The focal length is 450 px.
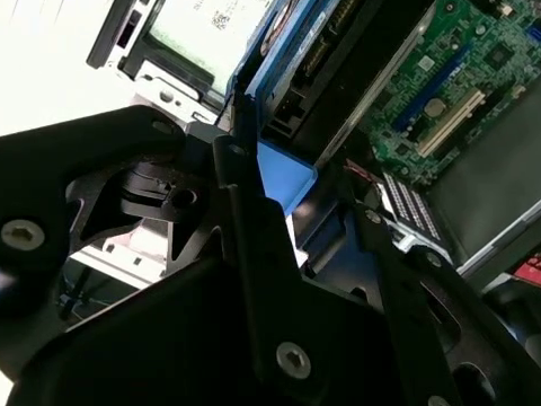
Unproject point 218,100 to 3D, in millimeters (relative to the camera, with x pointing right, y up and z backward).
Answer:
(-37, 72, -311)

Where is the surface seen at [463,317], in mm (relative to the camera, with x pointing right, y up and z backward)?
(46, -27, -108)

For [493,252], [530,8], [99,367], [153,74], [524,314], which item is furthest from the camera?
[524,314]

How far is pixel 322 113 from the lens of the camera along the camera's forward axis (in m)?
0.14

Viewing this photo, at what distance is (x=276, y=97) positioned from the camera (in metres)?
0.14

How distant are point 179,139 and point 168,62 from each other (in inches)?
8.01

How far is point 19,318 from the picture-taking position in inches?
2.57

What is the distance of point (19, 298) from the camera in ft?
0.21

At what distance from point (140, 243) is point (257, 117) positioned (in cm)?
45.8

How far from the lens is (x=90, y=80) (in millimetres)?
465

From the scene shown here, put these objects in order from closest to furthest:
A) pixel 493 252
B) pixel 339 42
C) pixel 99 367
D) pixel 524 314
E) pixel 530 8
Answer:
pixel 99 367 → pixel 339 42 → pixel 493 252 → pixel 530 8 → pixel 524 314

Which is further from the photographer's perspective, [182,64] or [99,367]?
[182,64]

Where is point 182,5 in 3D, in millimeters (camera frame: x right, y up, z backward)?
(-56, 126, -275)

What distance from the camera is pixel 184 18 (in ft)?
0.92

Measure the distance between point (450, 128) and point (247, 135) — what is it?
1.270 ft

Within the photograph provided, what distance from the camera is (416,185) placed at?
512 mm

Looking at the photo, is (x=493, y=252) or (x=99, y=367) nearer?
(x=99, y=367)

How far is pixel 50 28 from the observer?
0.43 metres

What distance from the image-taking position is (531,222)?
0.35m

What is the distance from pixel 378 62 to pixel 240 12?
172mm

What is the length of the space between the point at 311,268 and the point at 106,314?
7.1cm

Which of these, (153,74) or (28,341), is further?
(153,74)

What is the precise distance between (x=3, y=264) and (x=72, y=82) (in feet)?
1.52
